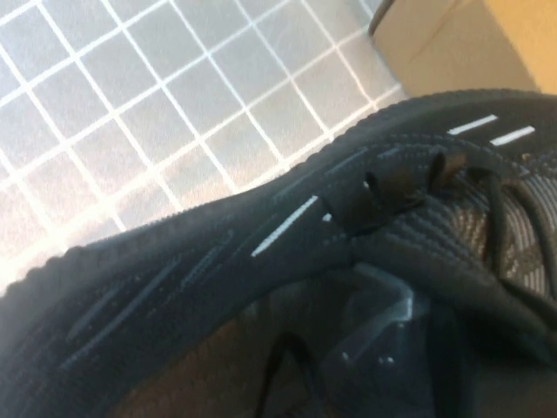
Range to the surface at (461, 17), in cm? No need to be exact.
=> Estimated at 27cm.
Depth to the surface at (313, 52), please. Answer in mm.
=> Approximately 381mm.
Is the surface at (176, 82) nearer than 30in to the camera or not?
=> Yep.
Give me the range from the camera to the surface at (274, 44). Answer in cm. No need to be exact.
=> About 38cm.
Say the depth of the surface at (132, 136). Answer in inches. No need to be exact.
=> Estimated at 14in.
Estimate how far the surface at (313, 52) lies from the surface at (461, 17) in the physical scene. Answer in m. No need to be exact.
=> It's about 0.13m.
